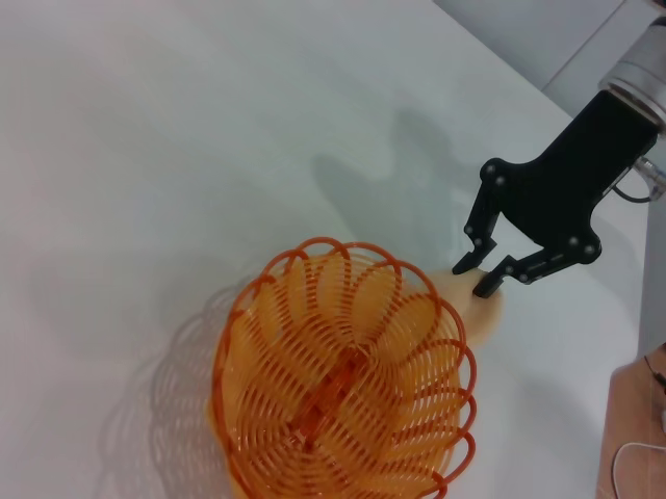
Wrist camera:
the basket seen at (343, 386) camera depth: 34.5 cm
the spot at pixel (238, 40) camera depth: 48.5 cm
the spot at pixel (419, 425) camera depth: 33.4 cm
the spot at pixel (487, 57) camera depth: 68.9 cm
